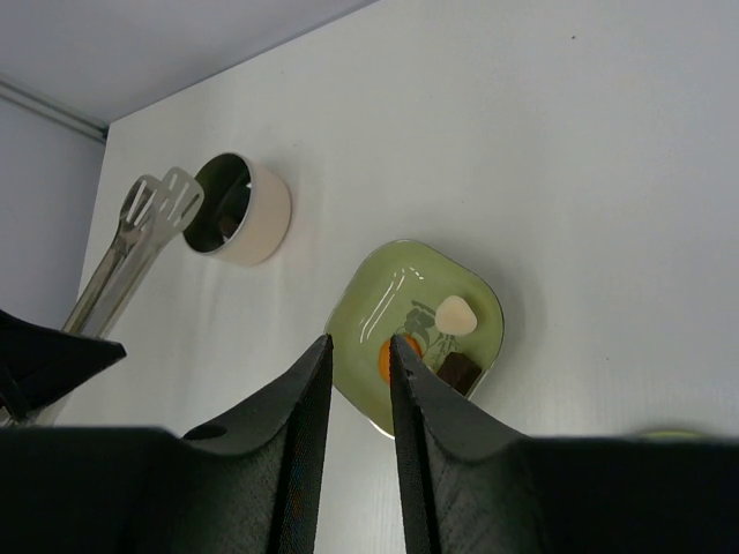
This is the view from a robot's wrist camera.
Guess how far the spot at pixel (x=665, y=241) is from the lens. Round it. Use a full sentence.
The spot at pixel (x=665, y=241) lies at roughly 0.31 meters from the camera.

Judging from the image, how far is the spot at pixel (x=665, y=241) from the spot at pixel (x=344, y=286)? Round it. Use a full sentence.
Measured in 3D, the distance from the spot at pixel (x=665, y=241) to the spot at pixel (x=344, y=286) is 0.27 meters.

Depth estimate for the spot at pixel (x=349, y=429), please. Round it. Use a full sentence.
From the lens, the spot at pixel (x=349, y=429) is about 0.41 meters away.

What is the depth value of the spot at pixel (x=285, y=494)? Round it. Use a full sentence.
The camera is separated from the spot at pixel (x=285, y=494) by 0.06 meters.

camera to the spot at pixel (x=57, y=237) distance pls
Round it. Use a full sentence.
The spot at pixel (x=57, y=237) is at a depth of 0.78 meters.

The spot at pixel (x=57, y=237) is how far from the spot at pixel (x=349, y=429)? Round it. Use a full sentence.
As the crow flies, the spot at pixel (x=349, y=429) to the spot at pixel (x=57, y=237) is 0.67 meters.

